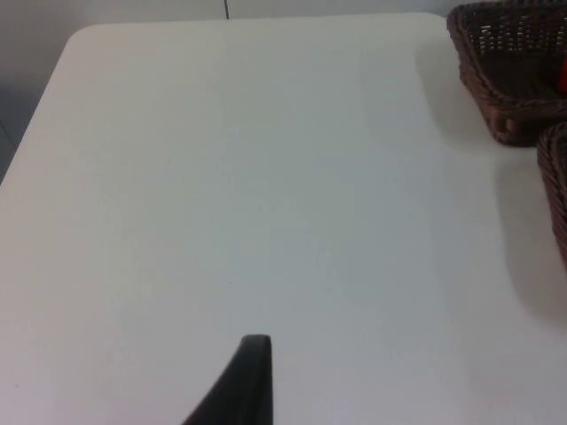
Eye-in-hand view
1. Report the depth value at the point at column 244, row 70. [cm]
67.3
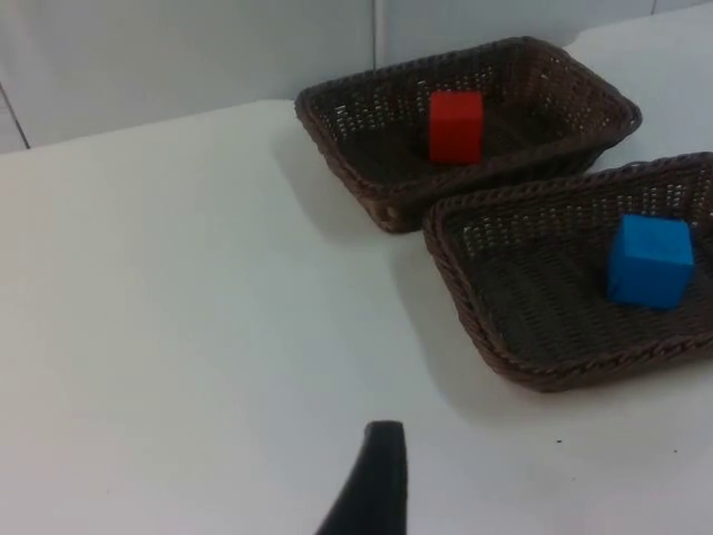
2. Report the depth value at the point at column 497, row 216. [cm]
57.1
